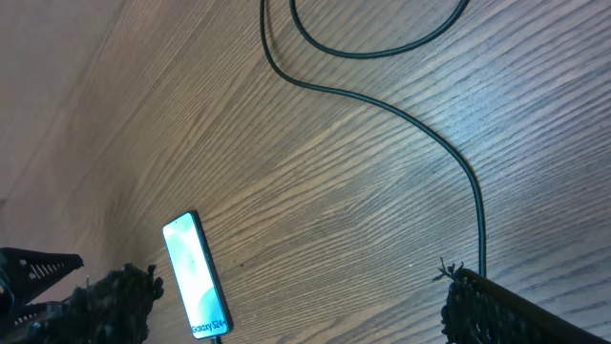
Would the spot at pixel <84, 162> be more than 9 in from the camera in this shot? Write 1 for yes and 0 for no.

1

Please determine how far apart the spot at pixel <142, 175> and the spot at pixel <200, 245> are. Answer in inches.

Roughly 6.5 in

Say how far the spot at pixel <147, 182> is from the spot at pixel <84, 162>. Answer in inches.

Roughly 8.3 in

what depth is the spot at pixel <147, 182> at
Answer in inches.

Roughly 18.3 in

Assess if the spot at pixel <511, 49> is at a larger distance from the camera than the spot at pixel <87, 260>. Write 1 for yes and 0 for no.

0

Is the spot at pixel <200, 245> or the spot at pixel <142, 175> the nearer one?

The spot at pixel <200, 245>

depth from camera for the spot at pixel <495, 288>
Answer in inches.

Roughly 3.0 in

